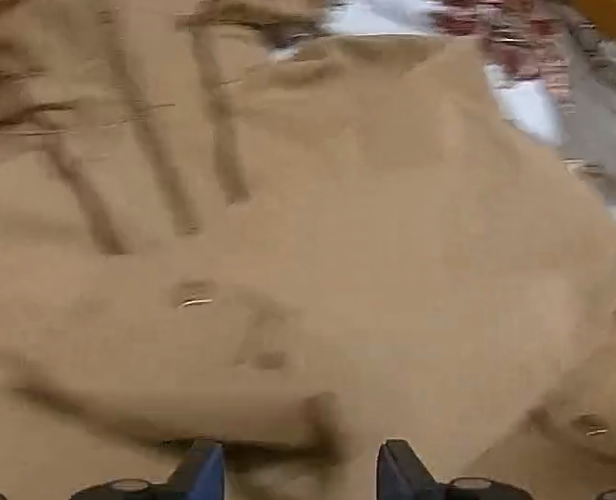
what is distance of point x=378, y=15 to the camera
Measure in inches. Close to 21.2 inches.
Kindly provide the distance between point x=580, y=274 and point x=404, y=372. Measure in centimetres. About 12.6 centimetres, straight-line.
